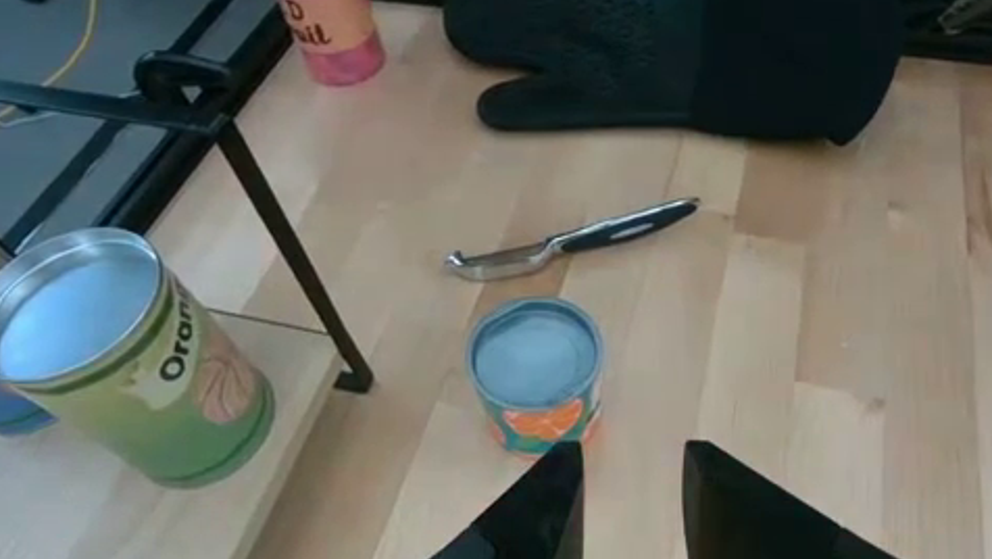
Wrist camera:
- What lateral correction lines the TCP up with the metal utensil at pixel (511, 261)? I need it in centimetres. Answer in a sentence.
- To line the gripper up with the metal utensil at pixel (511, 261), it needs to move 5 cm left.
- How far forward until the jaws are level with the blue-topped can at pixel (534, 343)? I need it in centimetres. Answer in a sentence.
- In the pointing direction, the distance still to close between the jaws and the blue-topped can at pixel (534, 343) is 21 cm.
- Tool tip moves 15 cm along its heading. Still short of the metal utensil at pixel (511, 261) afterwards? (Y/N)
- Y
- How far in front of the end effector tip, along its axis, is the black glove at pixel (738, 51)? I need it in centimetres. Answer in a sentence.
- The gripper's remaining advance to be level with the black glove at pixel (738, 51) is 42 cm.
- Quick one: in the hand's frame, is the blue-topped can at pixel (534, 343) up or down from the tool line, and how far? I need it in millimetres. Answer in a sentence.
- In the end effector's frame, the vertical correction needed to align with the blue-topped can at pixel (534, 343) is 54 mm down.
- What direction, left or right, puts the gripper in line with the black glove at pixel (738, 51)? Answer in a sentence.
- The side of the gripper that the black glove at pixel (738, 51) is on is the right.
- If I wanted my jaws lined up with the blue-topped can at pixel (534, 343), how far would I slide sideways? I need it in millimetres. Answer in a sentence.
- The left/right displacement of the blue-topped can at pixel (534, 343) relative to the tool tip is 27 mm left.
